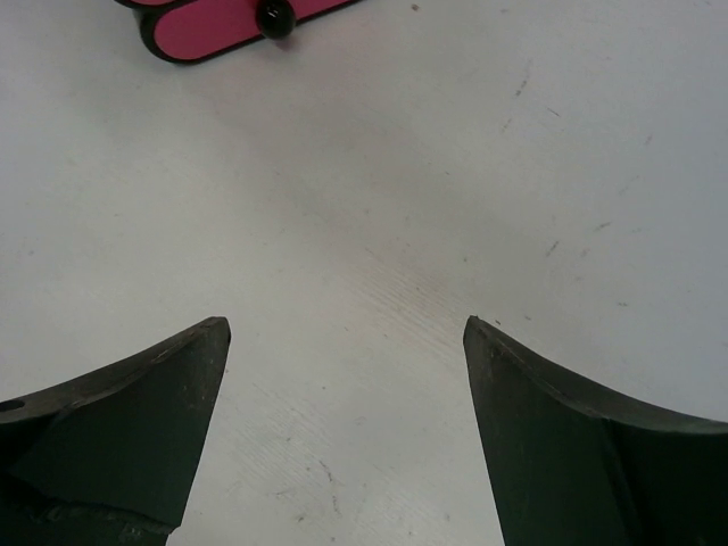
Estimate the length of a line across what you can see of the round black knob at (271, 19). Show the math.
Actual size ≈ 2.9 cm
Opposite edges: (256, 19), (295, 19)
Apparent size = 295 - 256 = 39 px
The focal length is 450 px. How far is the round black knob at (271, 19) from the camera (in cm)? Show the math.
Distance from the camera = focal length × actual size / apparent size = 450 × 2.9 / 39 = 33.5 cm
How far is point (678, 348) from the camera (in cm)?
31.6
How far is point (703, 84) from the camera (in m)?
0.348
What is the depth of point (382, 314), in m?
0.328
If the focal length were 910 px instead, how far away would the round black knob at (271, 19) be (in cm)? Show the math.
Distance from the camera = focal length × actual size / apparent size = 910 × 2.9 / 39 = 67.7 cm
